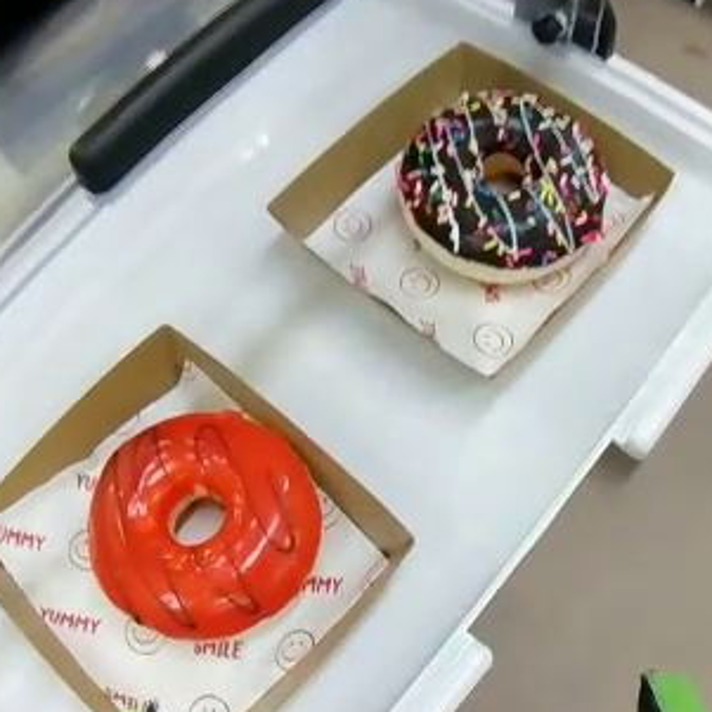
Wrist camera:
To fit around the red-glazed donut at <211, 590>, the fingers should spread 92 mm.
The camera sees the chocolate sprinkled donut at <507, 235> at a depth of 355 mm.
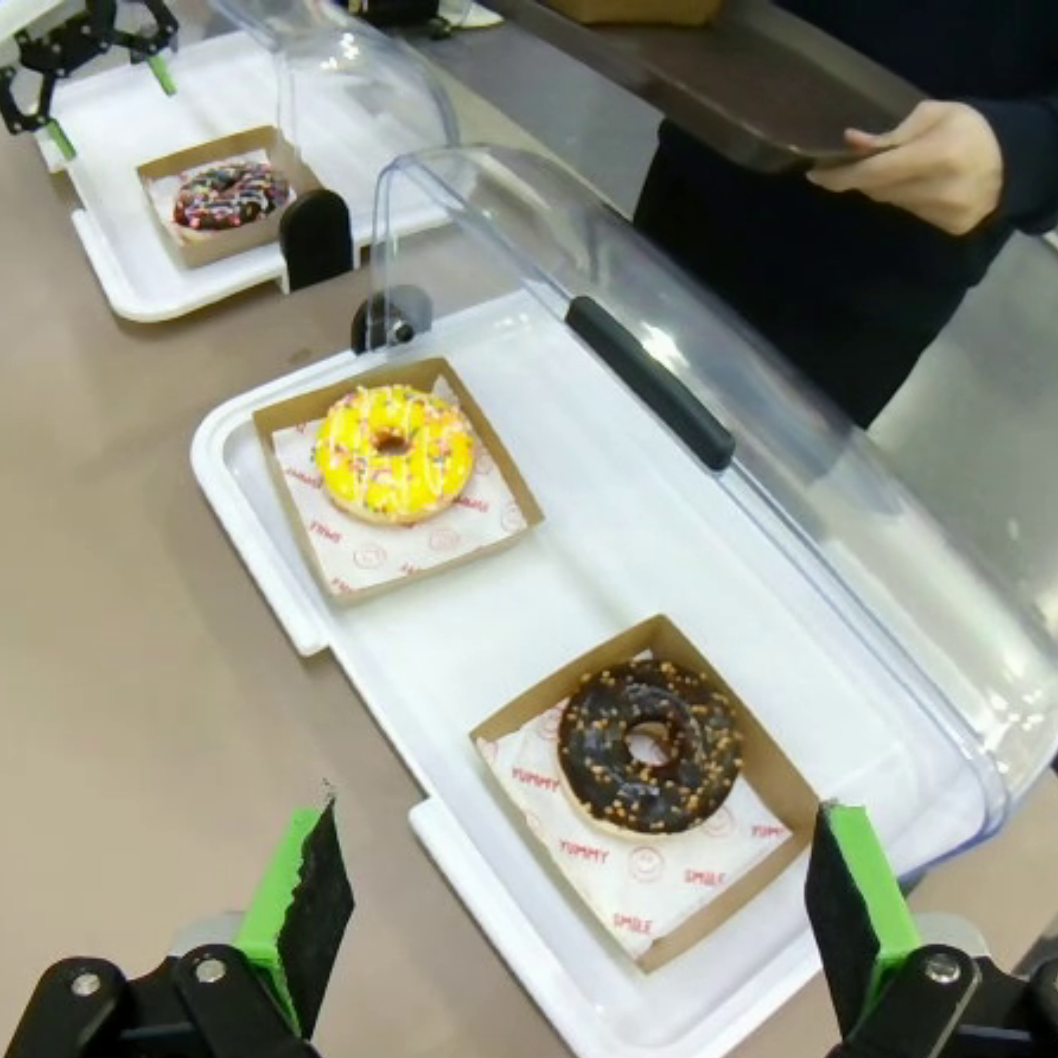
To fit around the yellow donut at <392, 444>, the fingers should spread 93 mm.
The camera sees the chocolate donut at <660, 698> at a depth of 427 mm.
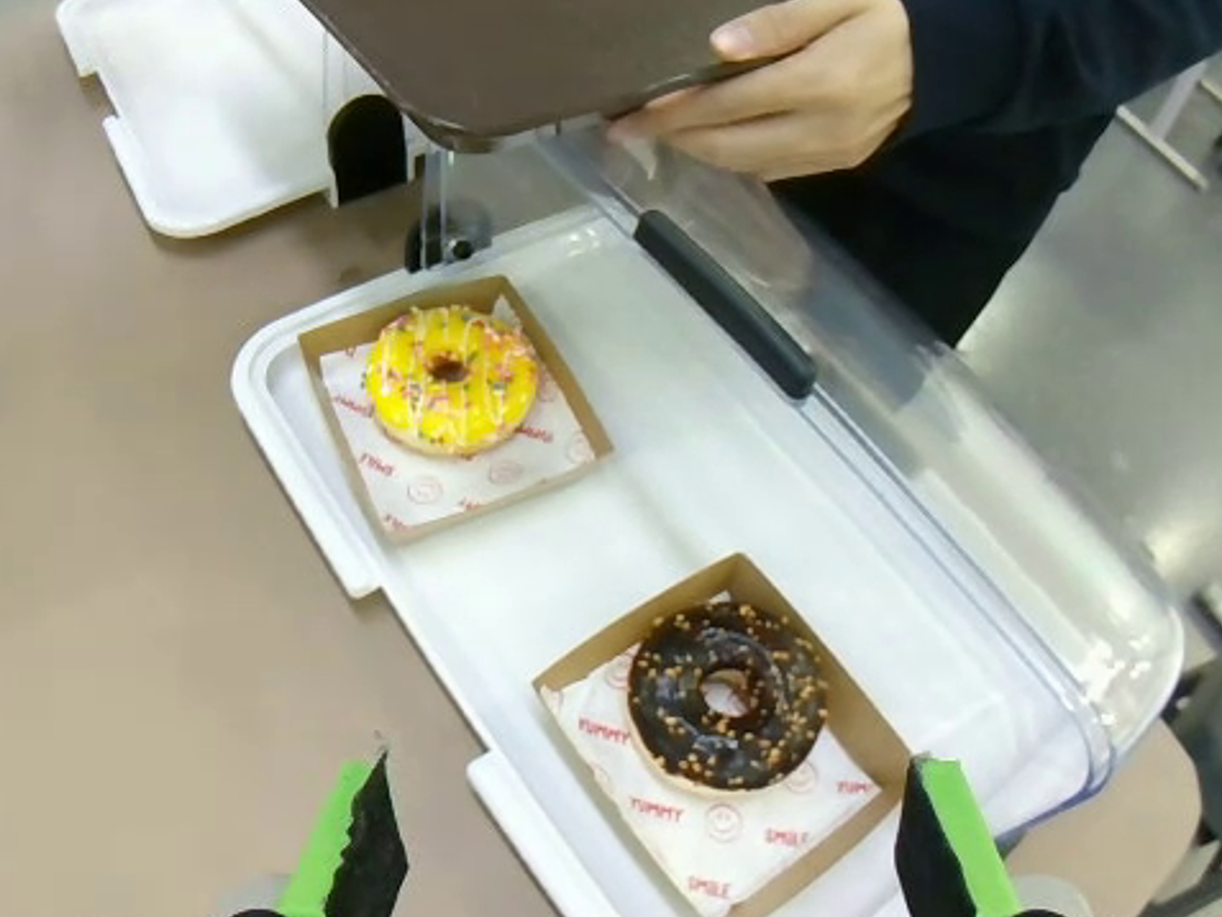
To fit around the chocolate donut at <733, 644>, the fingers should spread 92 mm.
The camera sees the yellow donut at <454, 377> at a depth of 499 mm.
